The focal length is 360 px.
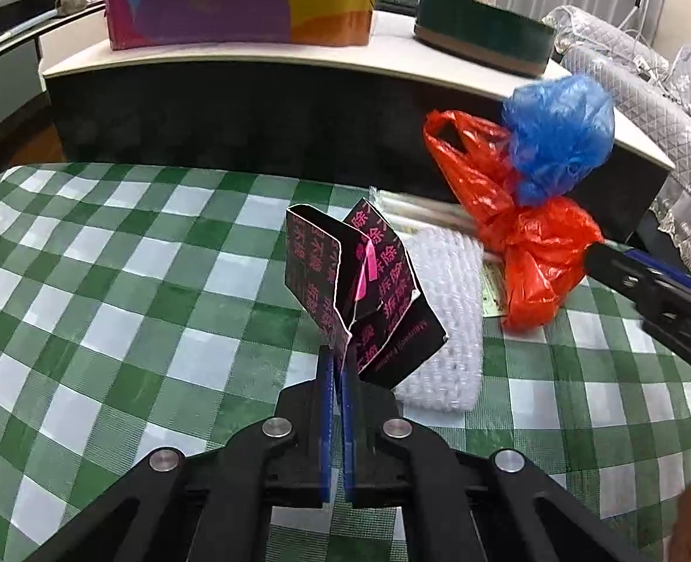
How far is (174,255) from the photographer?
0.700 ft

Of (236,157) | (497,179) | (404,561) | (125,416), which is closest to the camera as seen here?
(404,561)

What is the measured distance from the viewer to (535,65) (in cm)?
26.1

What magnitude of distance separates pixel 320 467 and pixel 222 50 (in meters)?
0.263

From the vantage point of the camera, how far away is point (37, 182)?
0.241m

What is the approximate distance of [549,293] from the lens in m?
0.182

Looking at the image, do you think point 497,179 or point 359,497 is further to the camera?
point 497,179

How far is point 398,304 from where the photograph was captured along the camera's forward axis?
0.116m

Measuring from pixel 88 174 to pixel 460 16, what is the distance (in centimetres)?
36.2

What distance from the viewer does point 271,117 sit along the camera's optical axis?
241mm

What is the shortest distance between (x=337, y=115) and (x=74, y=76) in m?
0.240

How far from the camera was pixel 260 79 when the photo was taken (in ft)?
0.716

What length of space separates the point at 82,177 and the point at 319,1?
25.4 cm

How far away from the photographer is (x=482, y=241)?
0.732ft

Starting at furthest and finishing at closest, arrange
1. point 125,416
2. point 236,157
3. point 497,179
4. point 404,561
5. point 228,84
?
point 236,157, point 228,84, point 497,179, point 125,416, point 404,561

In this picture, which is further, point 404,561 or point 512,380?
point 512,380

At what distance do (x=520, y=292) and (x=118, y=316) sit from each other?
23.2 cm

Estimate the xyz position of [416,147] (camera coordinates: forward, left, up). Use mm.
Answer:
(247, -52, 96)

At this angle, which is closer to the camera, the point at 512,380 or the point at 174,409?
the point at 174,409

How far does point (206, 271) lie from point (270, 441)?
6.22 inches

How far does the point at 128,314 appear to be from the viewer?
0.596 ft

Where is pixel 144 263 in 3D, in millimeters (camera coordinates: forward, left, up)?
(206, 129, 10)

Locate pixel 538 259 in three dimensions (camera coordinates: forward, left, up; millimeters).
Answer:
(191, -113, 11)
